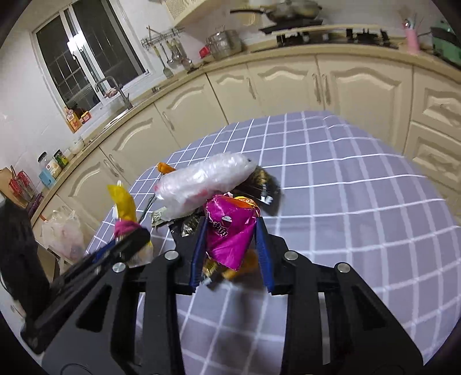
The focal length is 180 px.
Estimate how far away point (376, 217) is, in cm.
12.3
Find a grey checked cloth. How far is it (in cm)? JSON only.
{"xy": [356, 203], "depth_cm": 14.3}
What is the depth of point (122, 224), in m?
0.15
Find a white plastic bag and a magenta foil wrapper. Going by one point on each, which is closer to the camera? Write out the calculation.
White plastic bag: pixel (184, 189), depth ≈ 17.3 cm
Magenta foil wrapper: pixel (231, 227), depth ≈ 11.1 cm
Compare the depths: 11.1 < 17.3
Answer: magenta foil wrapper
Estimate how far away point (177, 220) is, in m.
0.20
